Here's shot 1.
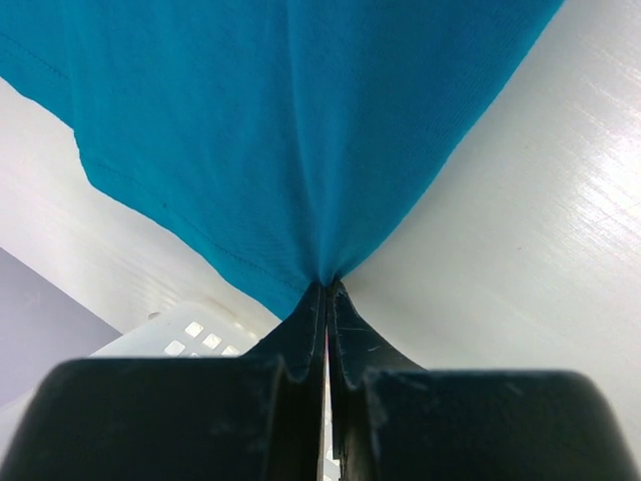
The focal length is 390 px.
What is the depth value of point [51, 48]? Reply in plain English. Close to 14.6 cm.
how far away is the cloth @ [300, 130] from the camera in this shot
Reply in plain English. That's 11.6 cm.
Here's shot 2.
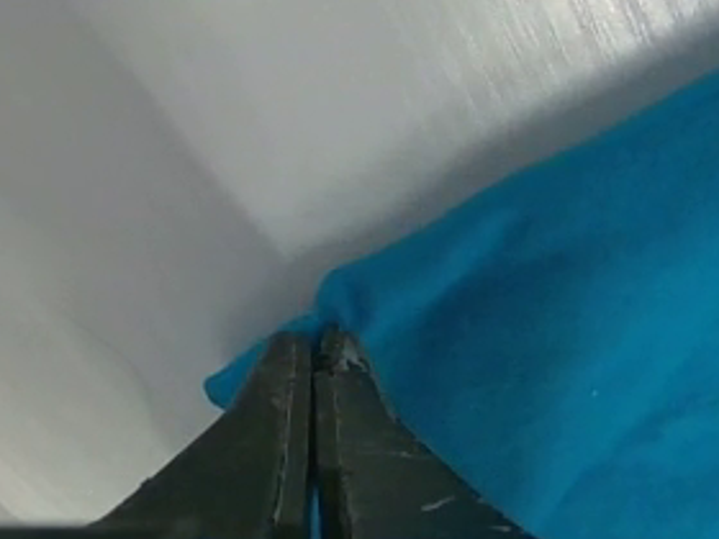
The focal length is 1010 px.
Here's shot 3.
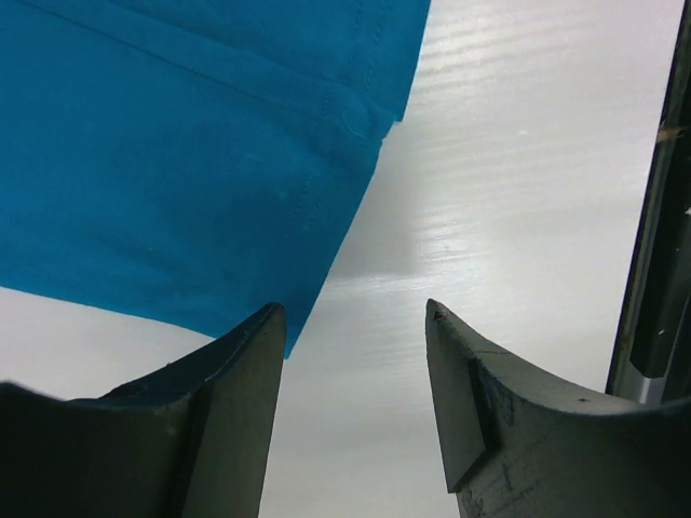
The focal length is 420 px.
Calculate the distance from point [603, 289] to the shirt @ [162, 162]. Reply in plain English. It comes to 18.1 cm.
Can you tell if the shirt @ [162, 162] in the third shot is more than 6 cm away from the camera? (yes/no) yes
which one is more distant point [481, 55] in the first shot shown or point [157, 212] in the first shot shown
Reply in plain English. Farther: point [157, 212] in the first shot shown
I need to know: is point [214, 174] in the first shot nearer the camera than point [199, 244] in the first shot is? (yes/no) yes
